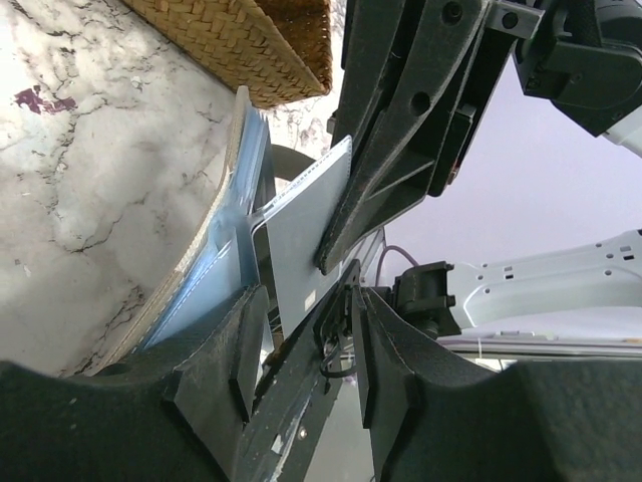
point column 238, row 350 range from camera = 0.119 m
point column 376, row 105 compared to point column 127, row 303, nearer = point column 376, row 105
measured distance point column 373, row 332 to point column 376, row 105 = 0.101 m
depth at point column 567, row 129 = 0.626 m
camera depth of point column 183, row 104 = 0.237 m
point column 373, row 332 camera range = 0.106 m
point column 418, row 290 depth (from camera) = 0.462 m
